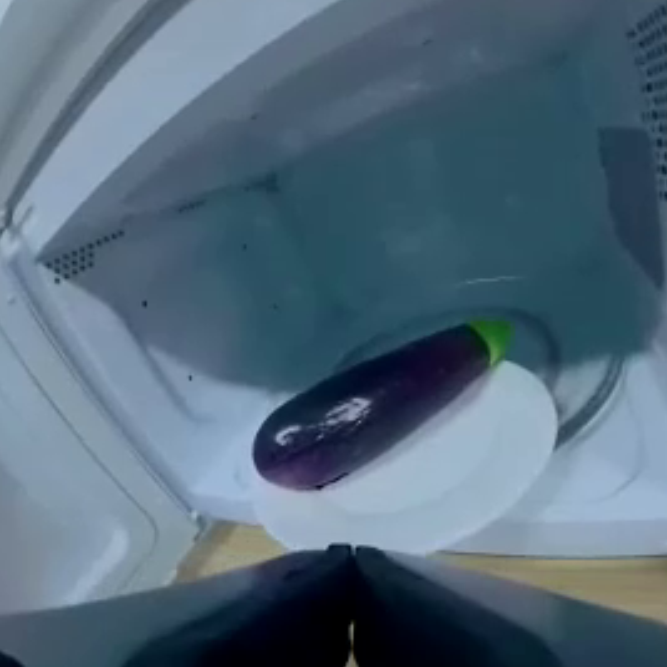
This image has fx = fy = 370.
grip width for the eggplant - 4.1 centimeters
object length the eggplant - 15.5 centimeters
